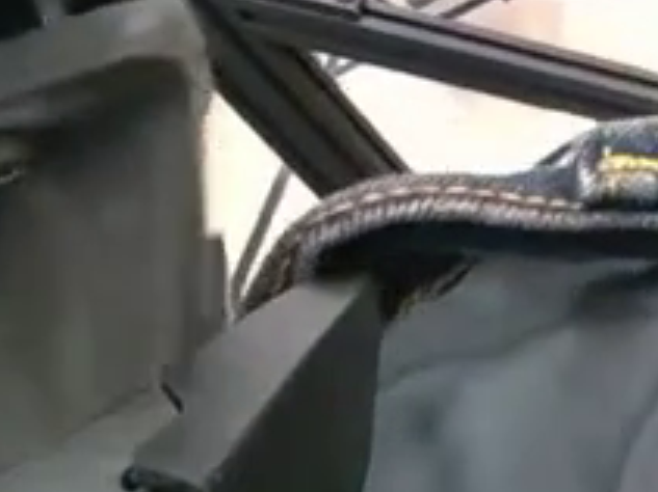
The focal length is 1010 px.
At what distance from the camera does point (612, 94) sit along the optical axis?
40.1 centimetres

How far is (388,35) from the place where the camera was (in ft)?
1.373

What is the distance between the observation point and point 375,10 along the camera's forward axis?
0.418 meters

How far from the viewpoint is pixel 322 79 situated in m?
0.457

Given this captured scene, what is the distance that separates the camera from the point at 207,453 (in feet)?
0.223

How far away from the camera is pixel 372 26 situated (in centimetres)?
41.9

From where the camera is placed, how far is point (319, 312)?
0.091 m
